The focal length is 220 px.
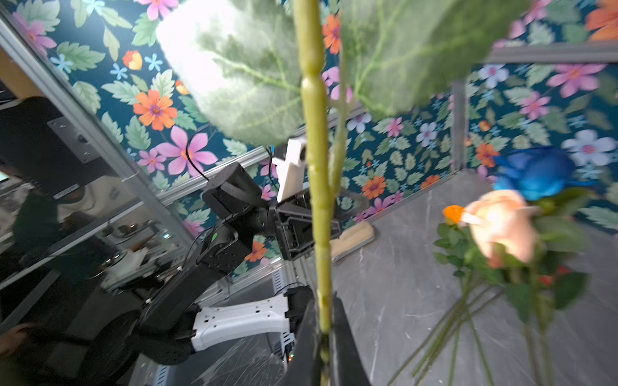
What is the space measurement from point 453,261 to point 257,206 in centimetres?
54.5

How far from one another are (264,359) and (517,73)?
96.1 centimetres

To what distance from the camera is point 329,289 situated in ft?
0.24

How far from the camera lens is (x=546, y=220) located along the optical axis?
0.18 m

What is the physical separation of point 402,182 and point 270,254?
582 mm

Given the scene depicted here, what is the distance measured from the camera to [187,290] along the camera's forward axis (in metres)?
0.37

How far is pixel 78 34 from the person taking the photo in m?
0.45

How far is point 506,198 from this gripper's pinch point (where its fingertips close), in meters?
0.18

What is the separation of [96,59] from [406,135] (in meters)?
0.86

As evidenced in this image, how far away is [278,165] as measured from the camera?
0.30 m

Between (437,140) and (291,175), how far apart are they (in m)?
0.72

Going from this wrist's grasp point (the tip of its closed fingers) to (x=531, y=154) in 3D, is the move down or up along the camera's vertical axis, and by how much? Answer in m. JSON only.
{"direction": "up", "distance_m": 0.078}

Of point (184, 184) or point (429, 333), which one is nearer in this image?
point (429, 333)

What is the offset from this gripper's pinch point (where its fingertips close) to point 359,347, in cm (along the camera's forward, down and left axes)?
(42.6, 30.8, -9.7)

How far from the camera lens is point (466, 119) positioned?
2.498ft

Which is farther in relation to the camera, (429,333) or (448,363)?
(429,333)

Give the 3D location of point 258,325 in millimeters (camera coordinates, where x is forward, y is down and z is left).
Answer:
(460, 272, 127)

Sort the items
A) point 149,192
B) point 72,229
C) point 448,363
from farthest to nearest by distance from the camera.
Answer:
point 72,229, point 149,192, point 448,363

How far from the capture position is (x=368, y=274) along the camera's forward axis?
657mm

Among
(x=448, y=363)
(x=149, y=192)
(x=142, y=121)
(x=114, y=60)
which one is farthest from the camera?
(x=149, y=192)

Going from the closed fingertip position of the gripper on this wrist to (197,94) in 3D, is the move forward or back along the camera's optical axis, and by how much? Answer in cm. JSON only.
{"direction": "back", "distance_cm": 3.6}

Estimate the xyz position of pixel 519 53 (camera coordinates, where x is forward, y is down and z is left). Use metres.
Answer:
(0.523, -0.306, -0.486)

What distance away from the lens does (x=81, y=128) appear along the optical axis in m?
0.49

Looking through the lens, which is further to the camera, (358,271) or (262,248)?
(262,248)

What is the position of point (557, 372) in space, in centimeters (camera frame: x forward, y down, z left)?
(38.7, 31.0, -42.8)

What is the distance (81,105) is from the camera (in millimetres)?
490

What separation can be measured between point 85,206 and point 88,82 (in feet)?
1.17
